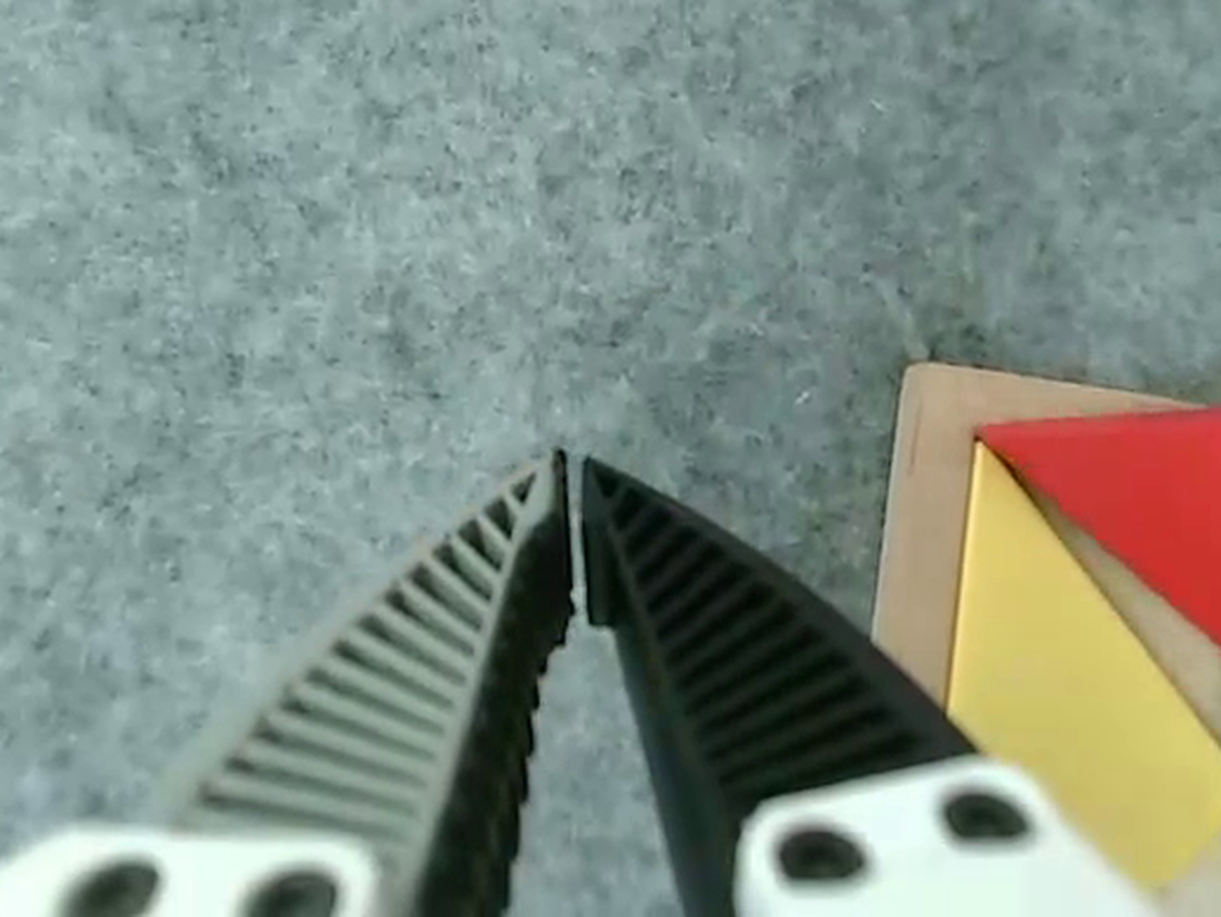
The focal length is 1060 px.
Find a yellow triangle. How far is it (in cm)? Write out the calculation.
Position in the image: (1061, 694)
Endpoints: (963, 570), (1189, 863)
Size in the image = √((1189 − 963)² + (863 − 570)²) = 370 px
Physical size ≈ 5.4 cm
Distance = focal length × physical size ÷ size in the image = 1060 × 5.4 ÷ 370 = 15.5 cm
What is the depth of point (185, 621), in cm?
16.1
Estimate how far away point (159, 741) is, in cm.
15.9
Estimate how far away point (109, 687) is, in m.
0.16
